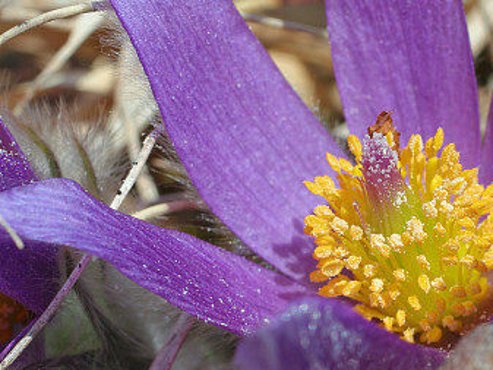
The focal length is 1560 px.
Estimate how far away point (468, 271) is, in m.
0.111
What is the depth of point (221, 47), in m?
0.112
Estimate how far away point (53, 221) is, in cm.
9.5
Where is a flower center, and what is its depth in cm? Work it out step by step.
Location: (407, 233)
Endpoints: (351, 136), (463, 329)
Size in the image = √((463 − 351)² + (329 − 136)²) = 223 px
Physical size ≈ 1.6 cm
Depth = focal length × physical size ÷ size in the image = 1560 × 1.6 ÷ 223 = 11.2 cm
